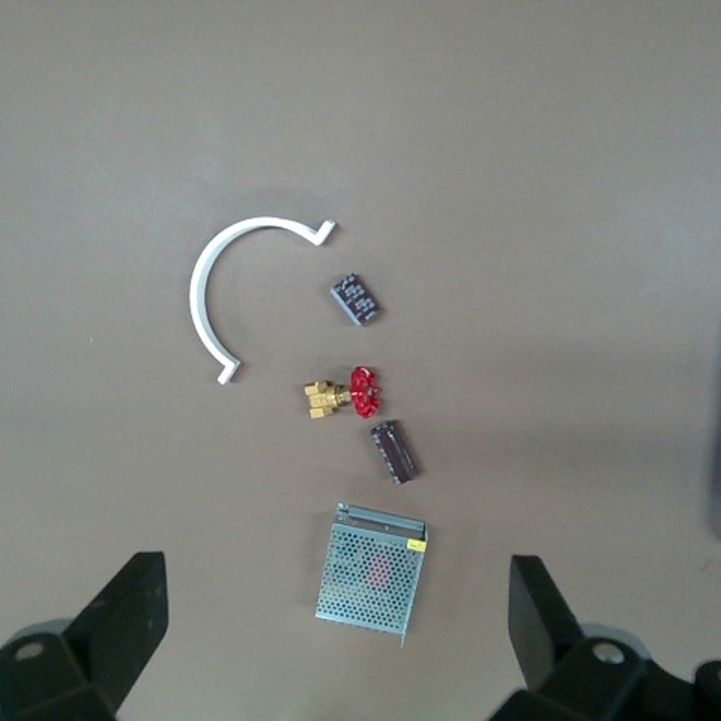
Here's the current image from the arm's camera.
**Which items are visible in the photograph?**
White curved piece, two capacitors, brass valve, perforated metal box, black gripper fingers

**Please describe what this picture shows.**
The picture shows a white curved piece, two dark cylindrical capacitors, a brass valve with a red handle and a perforated metal box laid out on a plain grey-brown surface, with black gripper fingers at the lower corners.

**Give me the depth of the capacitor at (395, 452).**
It's about 60.0 cm away.

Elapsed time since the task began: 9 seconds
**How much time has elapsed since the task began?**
9 seconds

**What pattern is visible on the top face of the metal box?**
The top face is covered with a regular pattern of small round holes.

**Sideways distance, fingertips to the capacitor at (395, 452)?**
3.2 cm right, roughly.

